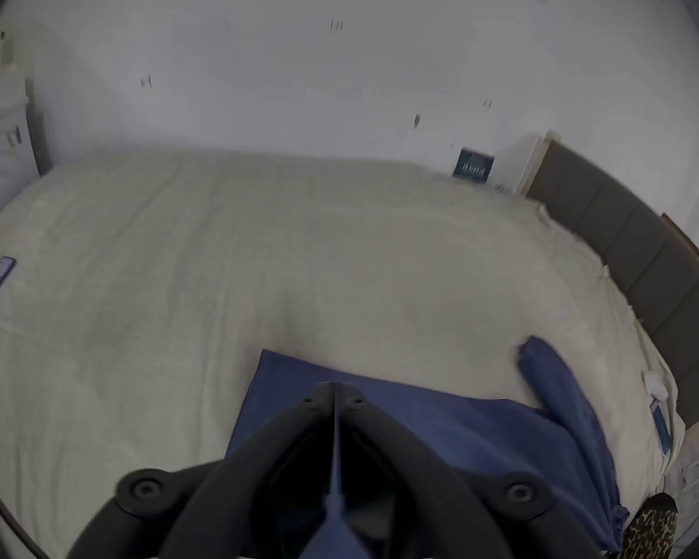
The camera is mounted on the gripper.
- Along the viewing direction, how far away is point [118, 284]?
(A) 22.5 in
(B) 11.6 in
- (B) 11.6 in
- Tell me the distance from the viewpoint to point [450, 146].
(A) 19.9 in
(B) 35.8 in
- (B) 35.8 in
- Which has more distance from the camera: point [531, 387] or point [218, 364]?
(A) point [531, 387]
(B) point [218, 364]
- (A) point [531, 387]
- What is the distance between the camera and point [414, 186]?
(A) 29.4 in
(B) 8.8 in
(C) 16.1 in
(D) 4.8 in
- (A) 29.4 in
- What distance is point [316, 341] from the camera at?
(A) 57.1 in
(B) 26.8 in
(C) 12.5 in
- (C) 12.5 in
- Tell me how far it is between point [450, 146] and point [414, 186].
(A) 30.6 in
(B) 6.4 in
(C) 14.0 in
(D) 2.9 in
- (C) 14.0 in
- So how far is point [335, 367] from point [218, 364]?
(A) 18.9 in
(B) 5.4 in
(C) 10.1 in
- (B) 5.4 in
